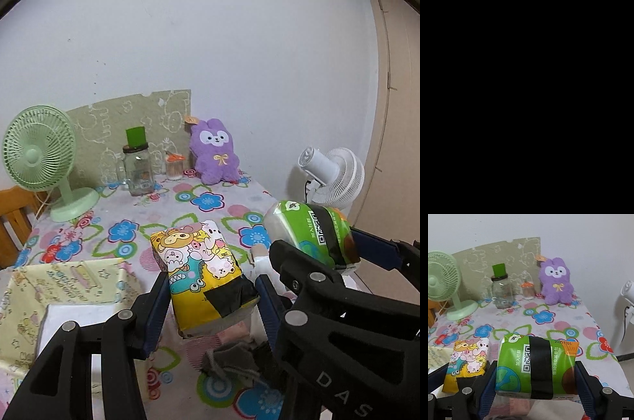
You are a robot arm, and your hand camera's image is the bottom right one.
The depth of the white cloth at (556, 419) is 19.5 centimetres.
The depth of the green tissue pack at (536, 367) is 10.4 centimetres.
The green tissue pack at (536, 367) is approximately 6.1 centimetres in width.
